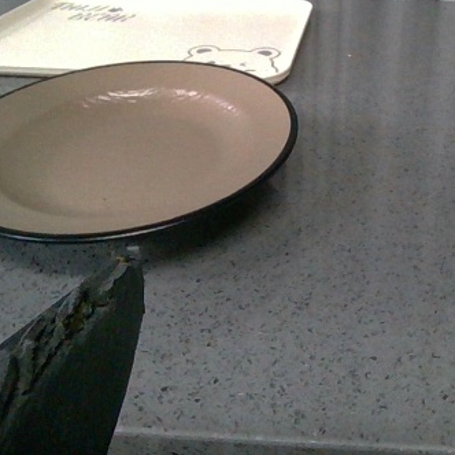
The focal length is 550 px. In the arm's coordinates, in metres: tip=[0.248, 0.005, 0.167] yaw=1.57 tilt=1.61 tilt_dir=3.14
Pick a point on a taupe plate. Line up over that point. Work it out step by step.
Taupe plate: pixel (111, 150)
Where the gripper would land: below the image
Offset right in the image ≈ -0.152 m
Offset up in the image ≈ 0.265 m
Image right, in the arm's axes = (cos(yaw), sin(yaw)) = (cos(1.57), sin(1.57)) = (0.001, 1.000)
Image up, in the arm's axes = (-sin(yaw), cos(yaw)) = (-1.000, 0.001)
Move = offset right × image right + offset up × image up = -0.152 × (0.001, 1.000) + 0.265 × (-1.000, 0.001) = (-0.265, -0.152) m
Goal = tip + move = (0.248, 0.005) + (-0.265, -0.152) = (-0.017, -0.147) m
Distance to move = √((-0.265)² + (-0.152)²) = 0.305 m
Lined up before the move (within 0.02 m)? 0.305 ≥ 0.02, so no
